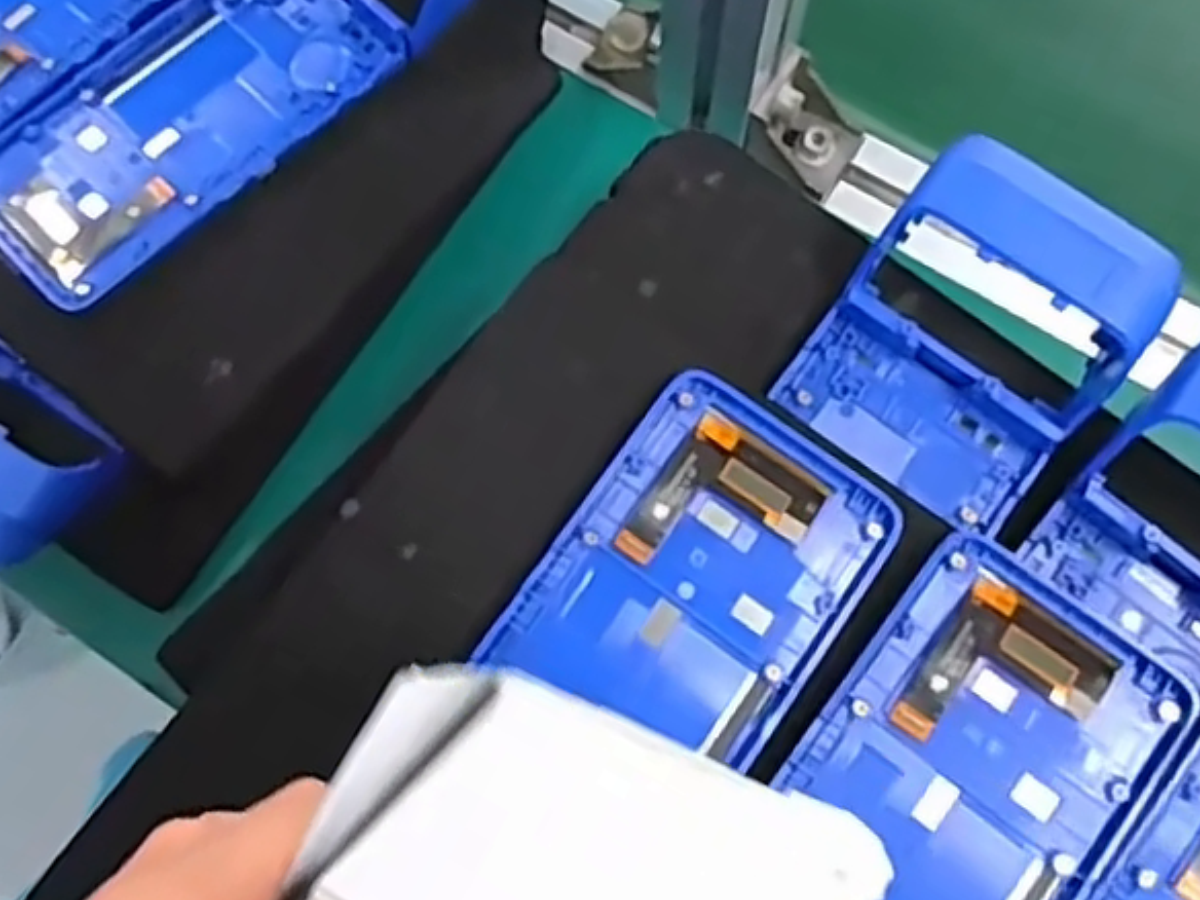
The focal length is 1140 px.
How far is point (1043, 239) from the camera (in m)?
0.331
